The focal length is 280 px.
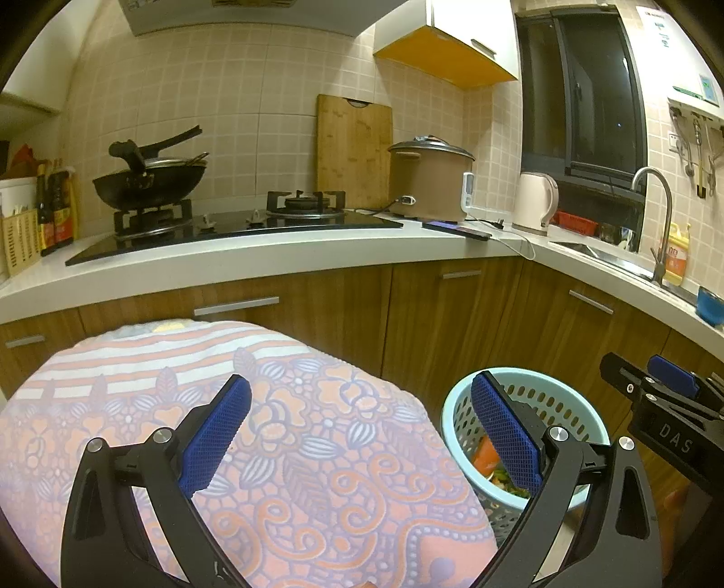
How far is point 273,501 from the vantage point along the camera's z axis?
15.9 cm

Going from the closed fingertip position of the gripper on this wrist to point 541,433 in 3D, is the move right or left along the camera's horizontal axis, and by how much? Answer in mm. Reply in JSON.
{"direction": "right", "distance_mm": 56}

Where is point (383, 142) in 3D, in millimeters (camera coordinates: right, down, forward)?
(82, -611, 959)

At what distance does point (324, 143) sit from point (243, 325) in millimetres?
767

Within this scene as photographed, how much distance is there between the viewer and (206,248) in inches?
14.56

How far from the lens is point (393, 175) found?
2.526ft

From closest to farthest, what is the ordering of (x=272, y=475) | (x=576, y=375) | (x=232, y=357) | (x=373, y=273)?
(x=272, y=475), (x=232, y=357), (x=373, y=273), (x=576, y=375)

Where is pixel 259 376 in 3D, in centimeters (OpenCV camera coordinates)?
(-10.9, 8.2, 27.8)

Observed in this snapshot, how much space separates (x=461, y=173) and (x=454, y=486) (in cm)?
75.4

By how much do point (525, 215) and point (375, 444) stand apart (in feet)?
3.358

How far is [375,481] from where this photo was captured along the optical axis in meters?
0.184

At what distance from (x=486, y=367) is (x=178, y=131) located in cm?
133.5

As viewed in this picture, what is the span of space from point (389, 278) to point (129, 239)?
0.556m

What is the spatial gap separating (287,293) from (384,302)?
203 mm

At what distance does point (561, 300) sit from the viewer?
0.616 meters

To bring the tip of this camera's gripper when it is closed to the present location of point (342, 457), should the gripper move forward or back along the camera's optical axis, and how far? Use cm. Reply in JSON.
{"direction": "forward", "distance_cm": 7.4}

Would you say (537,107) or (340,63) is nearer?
(340,63)

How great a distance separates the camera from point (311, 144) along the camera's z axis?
879 mm

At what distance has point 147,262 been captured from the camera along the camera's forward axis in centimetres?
30.9

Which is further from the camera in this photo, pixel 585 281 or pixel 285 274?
pixel 585 281

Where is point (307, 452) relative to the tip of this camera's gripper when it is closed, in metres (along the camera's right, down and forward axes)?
(-0.045, 0.093, 0.073)

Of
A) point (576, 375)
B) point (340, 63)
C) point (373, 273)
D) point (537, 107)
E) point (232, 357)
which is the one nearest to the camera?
point (232, 357)

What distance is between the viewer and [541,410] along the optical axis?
1.253 feet

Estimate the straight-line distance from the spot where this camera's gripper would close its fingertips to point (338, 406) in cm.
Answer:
15.1

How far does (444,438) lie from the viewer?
11.26 inches

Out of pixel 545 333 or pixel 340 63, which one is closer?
pixel 545 333

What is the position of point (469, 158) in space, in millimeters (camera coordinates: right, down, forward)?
(316, -412, 700)
